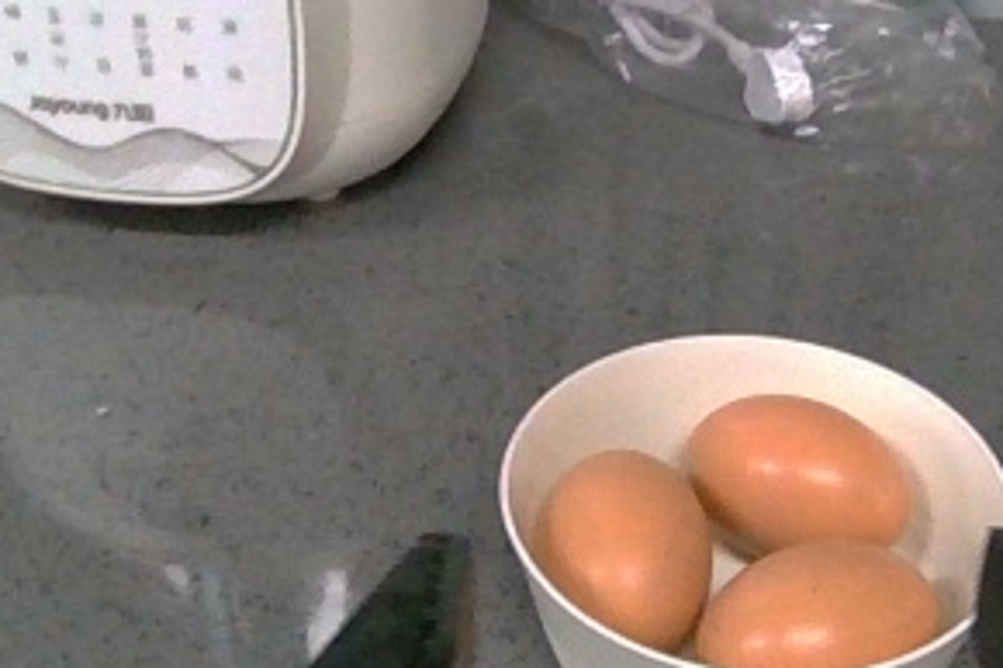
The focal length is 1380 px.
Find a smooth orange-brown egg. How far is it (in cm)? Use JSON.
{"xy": [828, 607], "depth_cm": 29.0}
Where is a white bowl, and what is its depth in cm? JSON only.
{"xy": [641, 399], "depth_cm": 36.0}
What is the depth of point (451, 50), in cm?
52.5
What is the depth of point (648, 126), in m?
0.59
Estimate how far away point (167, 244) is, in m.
0.50
